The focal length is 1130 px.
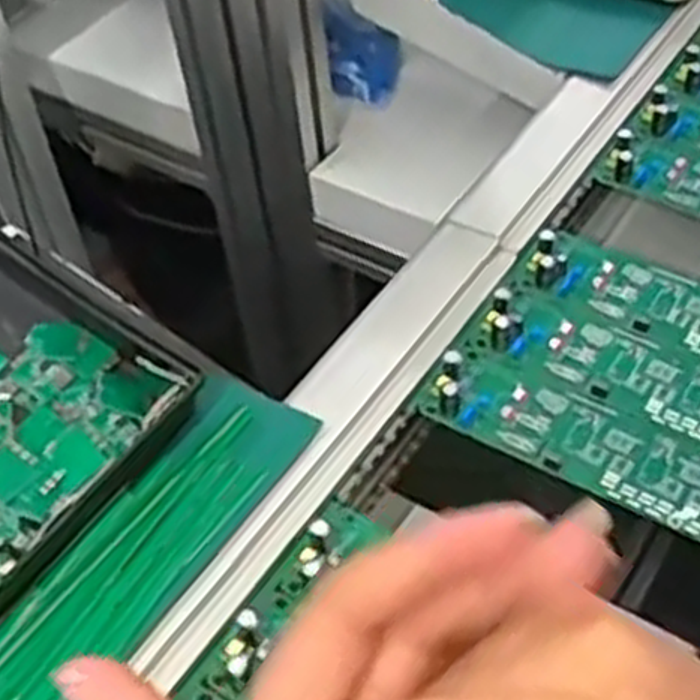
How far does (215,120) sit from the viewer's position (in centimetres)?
87.9

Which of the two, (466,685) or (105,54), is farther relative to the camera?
(105,54)

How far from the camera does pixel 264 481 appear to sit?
19.68 inches

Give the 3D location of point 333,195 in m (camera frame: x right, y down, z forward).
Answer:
(-0.011, -0.112, 0.816)

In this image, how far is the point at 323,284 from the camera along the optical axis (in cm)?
96.5

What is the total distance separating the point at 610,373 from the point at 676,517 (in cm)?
8.4

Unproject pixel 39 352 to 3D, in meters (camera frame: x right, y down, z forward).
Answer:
(-0.141, 0.001, 0.526)

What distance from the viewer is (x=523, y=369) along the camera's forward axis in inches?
21.40

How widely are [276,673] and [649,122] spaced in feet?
1.627

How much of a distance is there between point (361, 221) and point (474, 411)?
0.325 meters

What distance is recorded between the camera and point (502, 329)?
1.813 feet

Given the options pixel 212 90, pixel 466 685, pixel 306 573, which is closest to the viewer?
pixel 466 685

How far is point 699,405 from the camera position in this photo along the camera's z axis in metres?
0.519

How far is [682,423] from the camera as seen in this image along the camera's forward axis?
0.514 m

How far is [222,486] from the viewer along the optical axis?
1.647 ft

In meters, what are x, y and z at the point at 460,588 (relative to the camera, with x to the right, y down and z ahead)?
(0.023, 0.049, 0.234)

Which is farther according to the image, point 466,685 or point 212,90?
point 212,90

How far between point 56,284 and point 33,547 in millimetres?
135

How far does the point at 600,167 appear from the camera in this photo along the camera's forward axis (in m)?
0.632

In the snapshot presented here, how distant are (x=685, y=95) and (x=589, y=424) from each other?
26.1cm

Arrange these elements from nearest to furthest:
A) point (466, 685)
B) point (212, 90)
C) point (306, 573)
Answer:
point (466, 685)
point (306, 573)
point (212, 90)

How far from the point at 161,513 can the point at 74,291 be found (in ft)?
0.400

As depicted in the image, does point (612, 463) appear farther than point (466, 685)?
Yes
